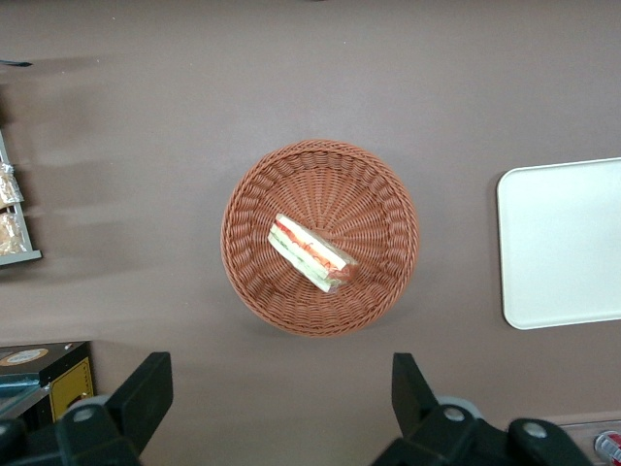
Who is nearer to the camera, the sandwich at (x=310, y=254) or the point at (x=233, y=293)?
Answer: the sandwich at (x=310, y=254)
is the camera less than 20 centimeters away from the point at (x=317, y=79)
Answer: no
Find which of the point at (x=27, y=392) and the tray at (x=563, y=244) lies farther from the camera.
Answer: the tray at (x=563, y=244)
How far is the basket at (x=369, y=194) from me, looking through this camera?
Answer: approx. 59.1 centimeters
